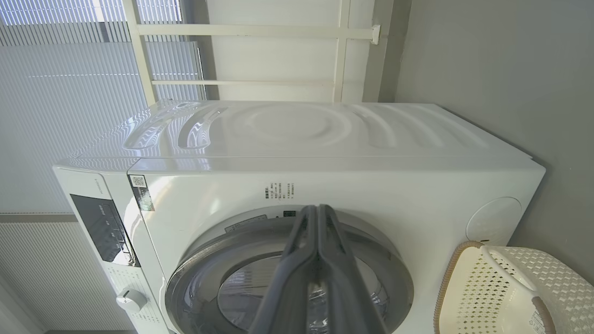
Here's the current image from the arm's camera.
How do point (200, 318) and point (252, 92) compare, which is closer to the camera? Point (200, 318)
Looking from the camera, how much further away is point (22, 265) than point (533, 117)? ~116.2 cm
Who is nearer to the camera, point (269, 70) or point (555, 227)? Point (555, 227)
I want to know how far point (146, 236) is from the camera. ~44.1 cm
